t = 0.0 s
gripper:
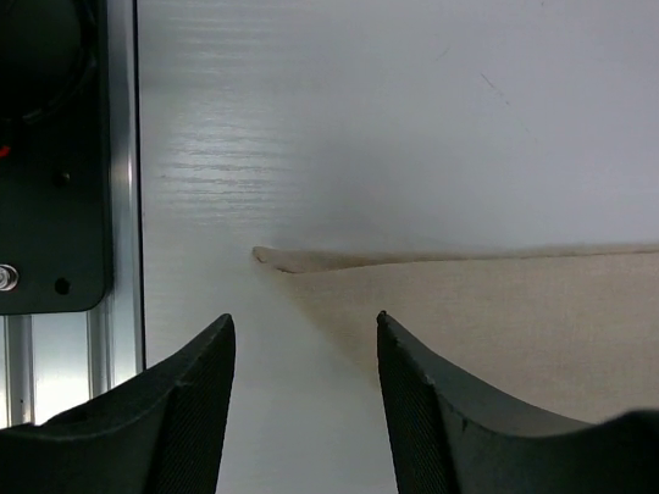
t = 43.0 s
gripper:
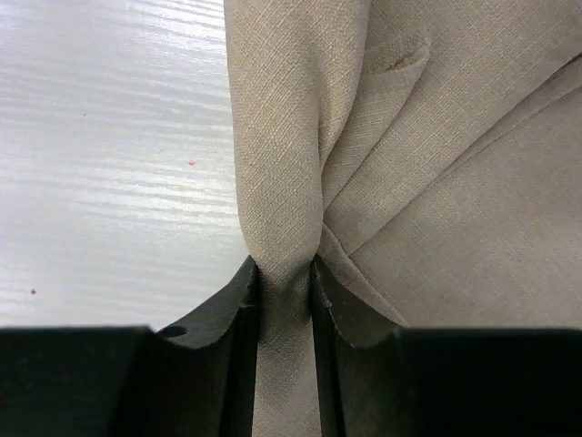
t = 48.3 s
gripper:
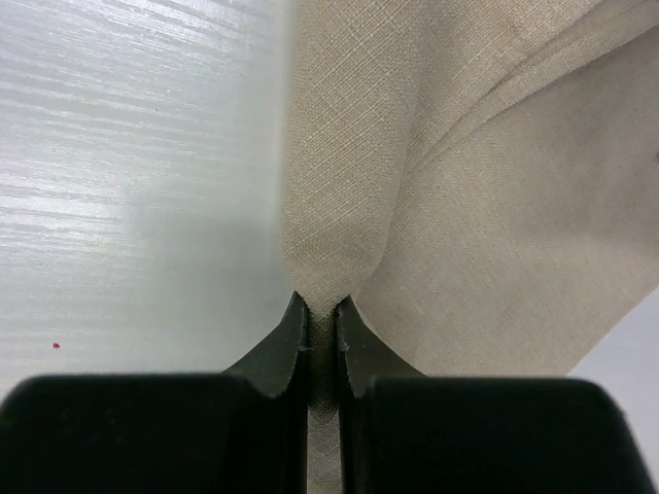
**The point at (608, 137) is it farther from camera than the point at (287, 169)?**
Yes.

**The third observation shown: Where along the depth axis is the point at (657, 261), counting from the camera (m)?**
Depth: 0.222 meters.

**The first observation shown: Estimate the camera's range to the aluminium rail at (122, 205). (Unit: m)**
The camera is 0.187 meters from the aluminium rail at (122, 205).

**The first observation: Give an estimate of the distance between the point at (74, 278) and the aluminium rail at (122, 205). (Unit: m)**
About 0.034 meters.

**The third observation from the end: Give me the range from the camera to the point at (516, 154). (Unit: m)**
Looks like 0.225 meters.

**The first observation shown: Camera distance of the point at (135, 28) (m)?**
Looks like 0.190 meters.

